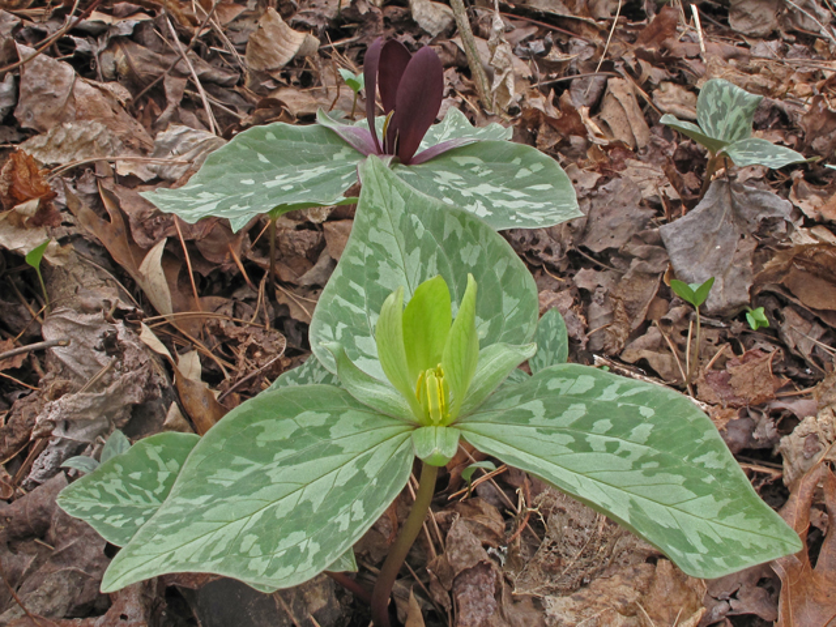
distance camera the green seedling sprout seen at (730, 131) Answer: roughly 40.0 cm
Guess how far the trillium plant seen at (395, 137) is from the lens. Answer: roughly 32.5 cm
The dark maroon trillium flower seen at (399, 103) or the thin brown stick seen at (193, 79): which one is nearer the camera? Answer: the dark maroon trillium flower
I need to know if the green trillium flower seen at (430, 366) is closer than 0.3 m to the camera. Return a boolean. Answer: true
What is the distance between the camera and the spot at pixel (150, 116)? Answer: roughly 42.6 cm
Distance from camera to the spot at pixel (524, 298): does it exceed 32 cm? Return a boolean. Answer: false
